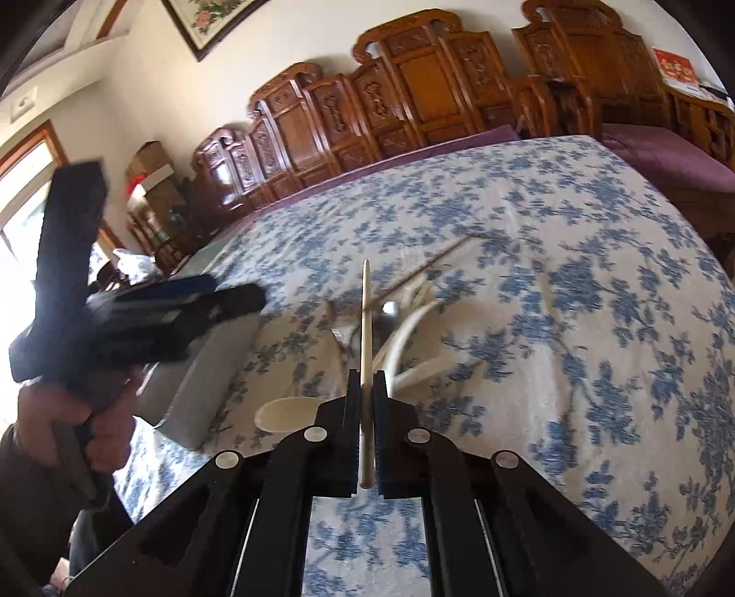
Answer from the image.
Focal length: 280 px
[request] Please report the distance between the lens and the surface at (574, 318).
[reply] The distance from the camera to the surface at (574, 318) is 17.2 cm.
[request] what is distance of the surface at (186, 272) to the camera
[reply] Seen from the camera, the surface at (186, 272) lies at a depth of 86.0 cm.
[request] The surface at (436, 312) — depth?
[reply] The camera is separated from the surface at (436, 312) by 24.1 cm.
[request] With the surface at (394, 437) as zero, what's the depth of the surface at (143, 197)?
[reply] The additional distance from the camera to the surface at (143, 197), beyond the surface at (394, 437), is 138.1 cm.
